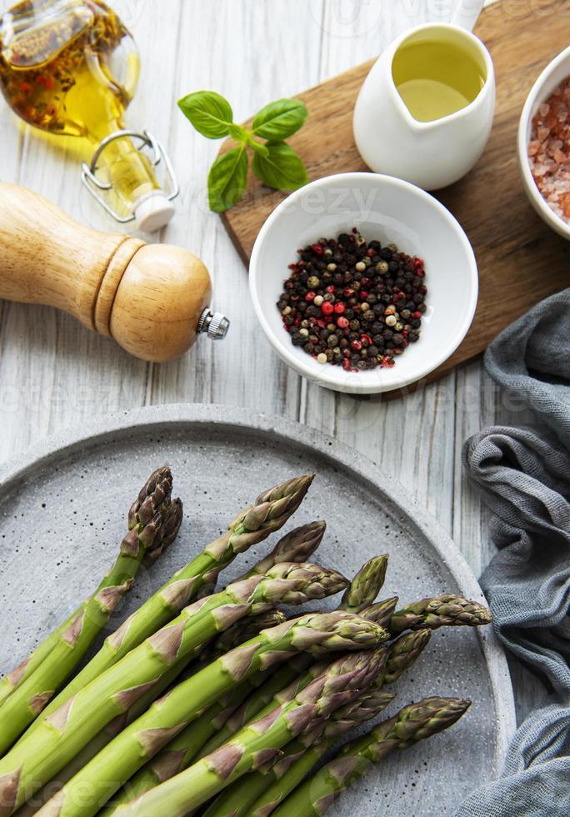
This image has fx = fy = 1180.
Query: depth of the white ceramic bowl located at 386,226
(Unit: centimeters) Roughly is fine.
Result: Approx. 52 cm
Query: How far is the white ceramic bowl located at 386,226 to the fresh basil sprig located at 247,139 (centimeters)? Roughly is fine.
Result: Approx. 7 cm
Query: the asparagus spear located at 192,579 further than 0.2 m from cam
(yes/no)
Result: Yes
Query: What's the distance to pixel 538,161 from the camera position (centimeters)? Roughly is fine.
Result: Approx. 50 cm
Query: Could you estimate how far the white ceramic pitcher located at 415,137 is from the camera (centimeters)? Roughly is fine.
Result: Approx. 48 cm
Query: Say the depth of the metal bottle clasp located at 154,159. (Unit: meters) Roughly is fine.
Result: Approx. 0.54 m
